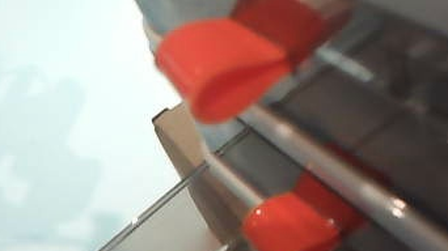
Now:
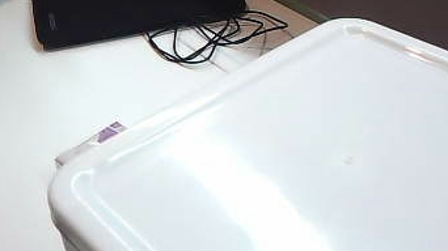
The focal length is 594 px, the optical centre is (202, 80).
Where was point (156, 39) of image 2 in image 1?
out of view
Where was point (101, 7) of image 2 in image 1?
out of view
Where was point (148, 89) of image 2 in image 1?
out of view
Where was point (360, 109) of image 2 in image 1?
out of view
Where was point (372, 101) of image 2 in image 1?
out of view
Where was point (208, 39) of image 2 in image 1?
out of view
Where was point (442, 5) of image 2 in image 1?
out of view
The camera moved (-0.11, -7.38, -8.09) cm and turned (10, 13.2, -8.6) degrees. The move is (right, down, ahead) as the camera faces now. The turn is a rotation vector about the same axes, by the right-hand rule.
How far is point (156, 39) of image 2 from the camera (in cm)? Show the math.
Same point in image 1: out of view, so can't triangulate
Depth by eye: about 79.5 cm
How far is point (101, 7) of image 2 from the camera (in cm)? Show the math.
Same point in image 1: out of view, so can't triangulate
Depth by eye: about 84.3 cm
